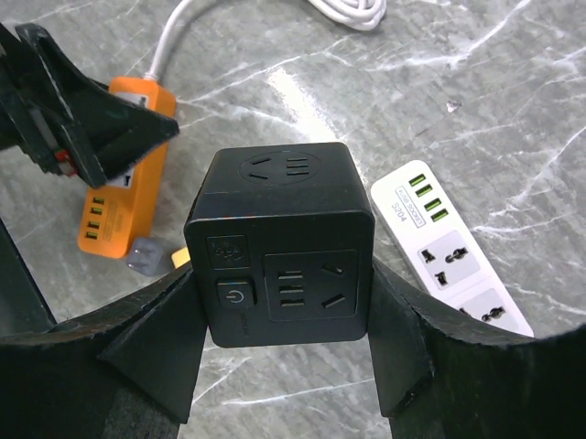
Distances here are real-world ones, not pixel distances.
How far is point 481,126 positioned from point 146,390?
1.008 feet

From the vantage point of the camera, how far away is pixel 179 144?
0.339m

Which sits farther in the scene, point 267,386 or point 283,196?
point 267,386

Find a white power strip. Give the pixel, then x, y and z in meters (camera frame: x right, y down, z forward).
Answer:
(459,261), at (0.118, 0.032, 0.266)

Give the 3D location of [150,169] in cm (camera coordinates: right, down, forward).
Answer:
(-13.4, -4.3, 32.3)

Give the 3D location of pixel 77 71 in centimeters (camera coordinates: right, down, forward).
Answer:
(-13.3, -8.7, 21.3)

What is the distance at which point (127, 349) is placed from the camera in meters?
0.076

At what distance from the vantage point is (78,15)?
0.365 m

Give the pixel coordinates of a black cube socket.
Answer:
[284, 228]

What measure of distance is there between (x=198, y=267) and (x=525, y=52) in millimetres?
324

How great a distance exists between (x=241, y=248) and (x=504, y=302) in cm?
22.8

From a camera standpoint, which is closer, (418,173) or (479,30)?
(418,173)

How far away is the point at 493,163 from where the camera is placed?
29.5cm

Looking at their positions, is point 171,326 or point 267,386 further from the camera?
point 267,386

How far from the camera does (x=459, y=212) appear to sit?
0.974ft

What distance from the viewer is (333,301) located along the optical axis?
0.124m

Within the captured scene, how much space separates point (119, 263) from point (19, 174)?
0.481 ft

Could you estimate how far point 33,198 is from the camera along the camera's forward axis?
36.0cm

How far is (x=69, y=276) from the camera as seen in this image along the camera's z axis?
0.348 metres
